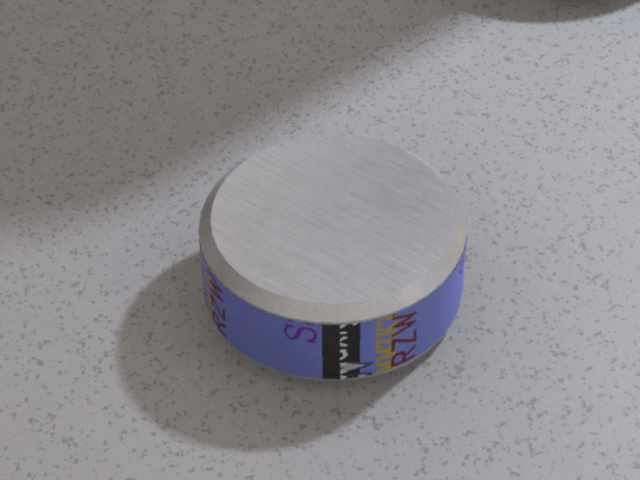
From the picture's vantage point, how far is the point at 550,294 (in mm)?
541

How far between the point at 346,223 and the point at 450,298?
0.040 metres

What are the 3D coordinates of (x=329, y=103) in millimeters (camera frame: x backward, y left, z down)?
(-612, -4, -51)

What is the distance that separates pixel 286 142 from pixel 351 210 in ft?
0.128

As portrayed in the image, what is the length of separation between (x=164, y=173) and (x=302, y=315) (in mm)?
115

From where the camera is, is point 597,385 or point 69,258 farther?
point 69,258

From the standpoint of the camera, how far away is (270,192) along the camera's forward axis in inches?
20.70

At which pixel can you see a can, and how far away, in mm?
(333, 257), 505 mm

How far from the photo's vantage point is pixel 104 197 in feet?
1.891

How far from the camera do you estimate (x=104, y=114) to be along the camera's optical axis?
0.608 m

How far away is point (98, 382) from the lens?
51.6 centimetres

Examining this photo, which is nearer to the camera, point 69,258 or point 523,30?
point 69,258

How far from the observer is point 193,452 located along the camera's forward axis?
0.496 metres

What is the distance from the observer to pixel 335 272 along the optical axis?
0.500 m

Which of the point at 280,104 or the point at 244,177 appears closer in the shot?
the point at 244,177

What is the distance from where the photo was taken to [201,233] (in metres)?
0.518

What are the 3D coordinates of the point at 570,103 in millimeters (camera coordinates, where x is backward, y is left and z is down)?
(-610, -93, -51)

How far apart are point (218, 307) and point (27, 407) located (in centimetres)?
6.7
